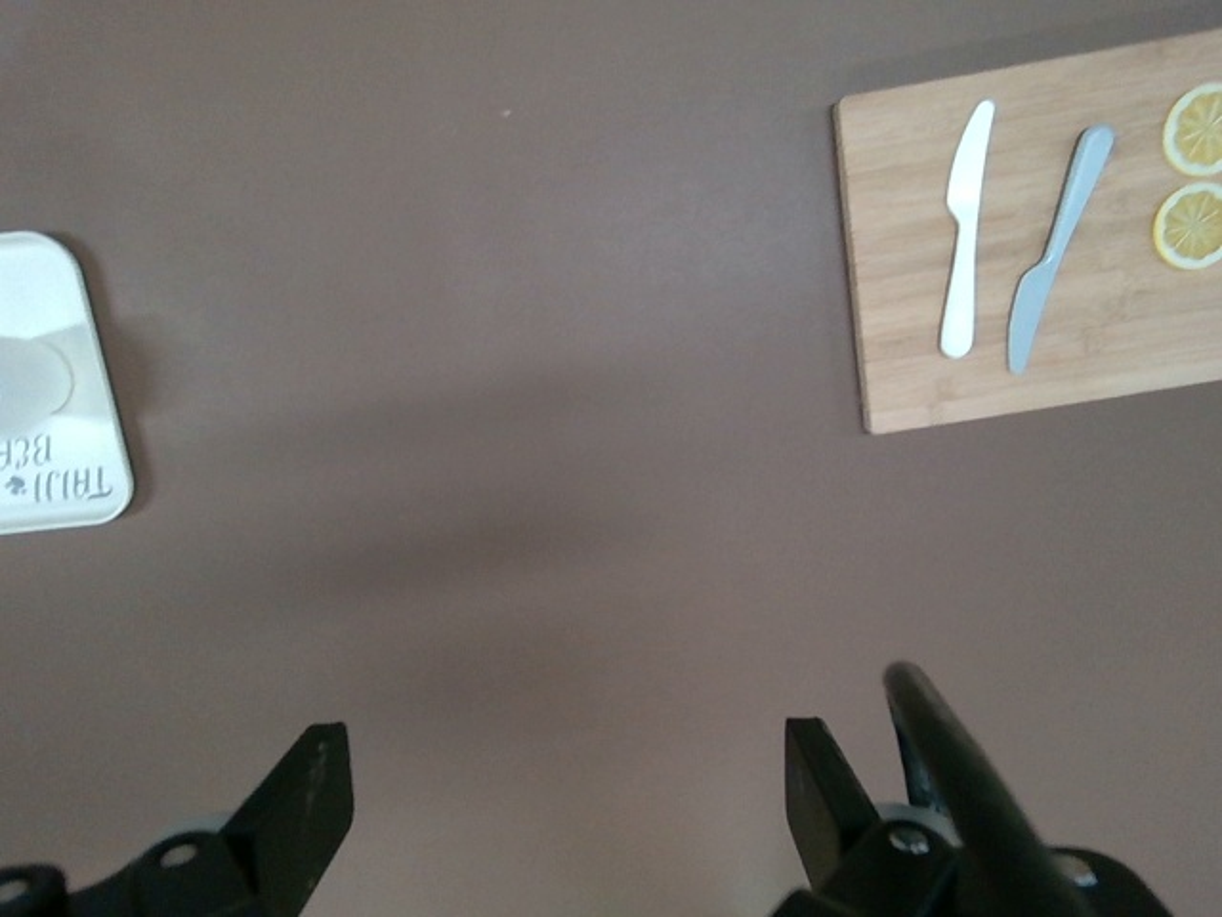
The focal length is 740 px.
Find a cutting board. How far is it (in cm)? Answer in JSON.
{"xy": [1131, 325], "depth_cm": 53.5}
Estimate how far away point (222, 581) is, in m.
0.593
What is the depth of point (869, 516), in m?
0.577
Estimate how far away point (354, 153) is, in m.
0.524
